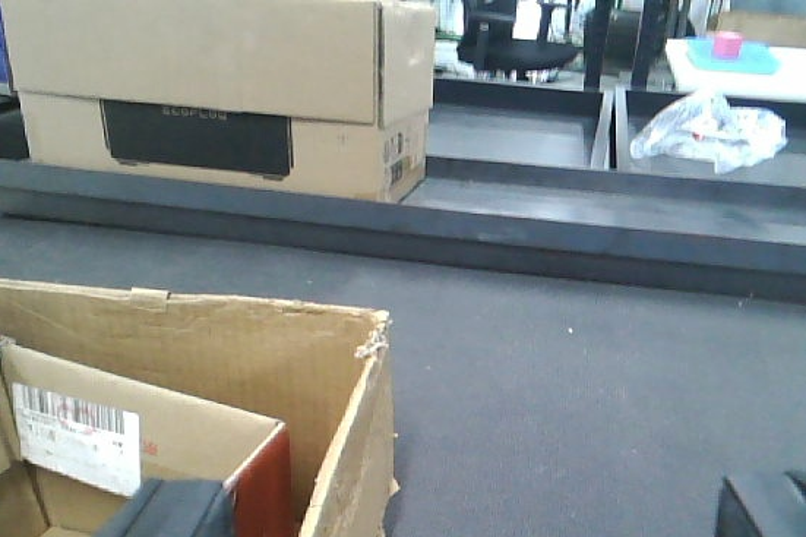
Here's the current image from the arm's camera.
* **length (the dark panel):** 23.3 cm
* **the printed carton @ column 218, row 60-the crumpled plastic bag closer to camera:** the printed carton
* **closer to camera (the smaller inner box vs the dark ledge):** the smaller inner box
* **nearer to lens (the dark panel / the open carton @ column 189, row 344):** the open carton
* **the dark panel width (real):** 7.2 cm
